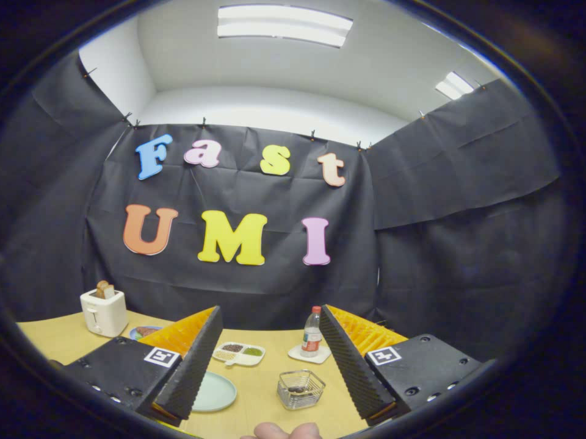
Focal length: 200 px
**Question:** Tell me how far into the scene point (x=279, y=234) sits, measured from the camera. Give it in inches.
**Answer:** Maybe 42.6in.

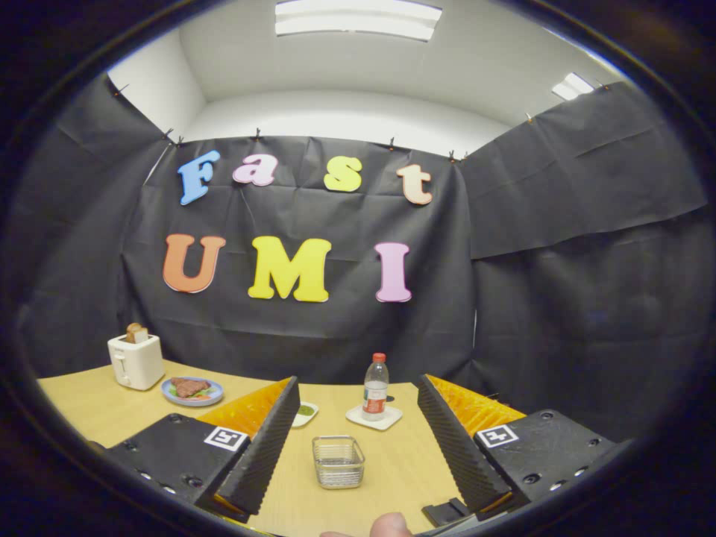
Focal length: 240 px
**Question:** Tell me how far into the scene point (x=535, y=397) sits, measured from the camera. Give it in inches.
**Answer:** Maybe 23.3in.

